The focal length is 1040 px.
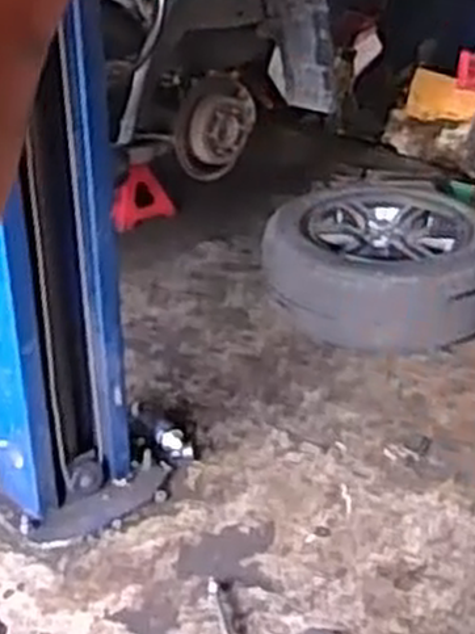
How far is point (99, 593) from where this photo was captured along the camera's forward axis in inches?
84.81

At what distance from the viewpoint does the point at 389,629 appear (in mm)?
2119

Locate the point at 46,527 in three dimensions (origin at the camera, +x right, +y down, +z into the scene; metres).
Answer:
(-0.433, 0.477, 2.314)

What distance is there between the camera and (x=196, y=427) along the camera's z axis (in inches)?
106.70

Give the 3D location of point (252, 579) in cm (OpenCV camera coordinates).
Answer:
(3.2, 56.2, 217.9)

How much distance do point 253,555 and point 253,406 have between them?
69.6 cm

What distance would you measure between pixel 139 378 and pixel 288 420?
440 millimetres

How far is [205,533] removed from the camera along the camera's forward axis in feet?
7.617

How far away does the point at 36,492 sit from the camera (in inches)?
90.98

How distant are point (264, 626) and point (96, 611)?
1.154 feet

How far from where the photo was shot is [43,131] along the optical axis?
2040 mm

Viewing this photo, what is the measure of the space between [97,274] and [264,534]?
2.272 feet

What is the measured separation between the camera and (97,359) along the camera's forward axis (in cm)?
233.1

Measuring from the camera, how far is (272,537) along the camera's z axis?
2.310 m

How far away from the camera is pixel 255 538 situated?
2311mm

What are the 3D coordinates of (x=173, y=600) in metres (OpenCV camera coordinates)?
(-0.134, 0.598, 2.140)

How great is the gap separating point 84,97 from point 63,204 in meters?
0.221
